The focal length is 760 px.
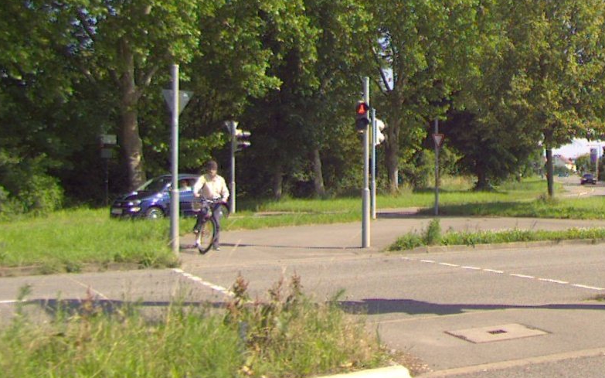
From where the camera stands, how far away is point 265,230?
60.6 ft

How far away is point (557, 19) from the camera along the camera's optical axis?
25537mm

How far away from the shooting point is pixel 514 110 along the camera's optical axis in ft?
80.3

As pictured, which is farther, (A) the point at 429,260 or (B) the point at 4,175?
(B) the point at 4,175

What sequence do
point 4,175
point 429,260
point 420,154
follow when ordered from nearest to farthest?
point 429,260
point 4,175
point 420,154

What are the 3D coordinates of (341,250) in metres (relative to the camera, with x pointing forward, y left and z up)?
(14.87, -0.81, -1.15)

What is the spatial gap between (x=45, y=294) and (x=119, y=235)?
491 centimetres

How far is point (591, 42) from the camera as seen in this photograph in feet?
81.9

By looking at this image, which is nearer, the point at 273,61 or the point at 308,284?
the point at 308,284

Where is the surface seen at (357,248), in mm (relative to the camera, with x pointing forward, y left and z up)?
(15119, -1125, -1131)

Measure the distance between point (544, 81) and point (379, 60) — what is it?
797 inches

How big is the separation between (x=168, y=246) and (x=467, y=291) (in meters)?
7.19

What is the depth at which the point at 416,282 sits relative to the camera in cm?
963

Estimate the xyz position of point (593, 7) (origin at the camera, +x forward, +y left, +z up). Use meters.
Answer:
(24.50, -9.88, 5.94)

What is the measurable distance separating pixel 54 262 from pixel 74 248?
1.69ft

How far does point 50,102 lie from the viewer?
27.7 meters

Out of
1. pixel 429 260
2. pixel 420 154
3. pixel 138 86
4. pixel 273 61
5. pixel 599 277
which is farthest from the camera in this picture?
pixel 420 154

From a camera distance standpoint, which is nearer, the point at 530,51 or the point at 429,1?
the point at 530,51

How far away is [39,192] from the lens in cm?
2637

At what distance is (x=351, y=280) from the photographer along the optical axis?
9.90 meters

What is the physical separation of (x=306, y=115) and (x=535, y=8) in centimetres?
1110

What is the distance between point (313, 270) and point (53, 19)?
50.1 feet

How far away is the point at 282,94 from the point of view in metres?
34.8
